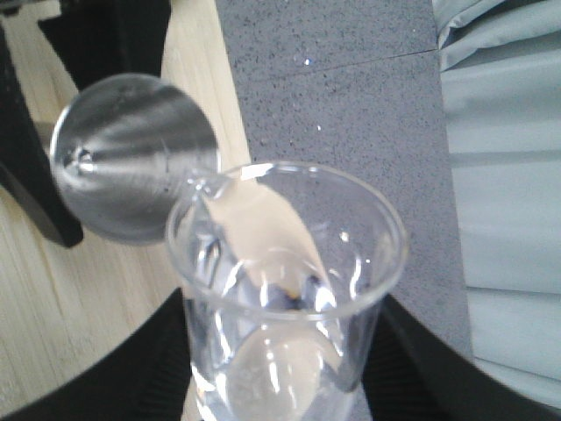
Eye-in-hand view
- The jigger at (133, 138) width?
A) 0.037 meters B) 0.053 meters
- A
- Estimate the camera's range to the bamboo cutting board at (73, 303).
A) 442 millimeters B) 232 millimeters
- B
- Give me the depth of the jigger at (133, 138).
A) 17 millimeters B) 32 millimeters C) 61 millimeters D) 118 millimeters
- D
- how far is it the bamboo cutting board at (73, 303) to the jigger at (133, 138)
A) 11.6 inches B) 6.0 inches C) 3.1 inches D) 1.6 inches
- B
